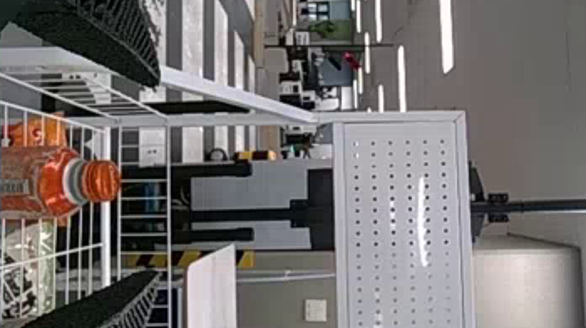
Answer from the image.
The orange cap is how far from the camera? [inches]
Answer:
Around 12.4 inches
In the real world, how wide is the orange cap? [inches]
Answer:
Around 1.2 inches
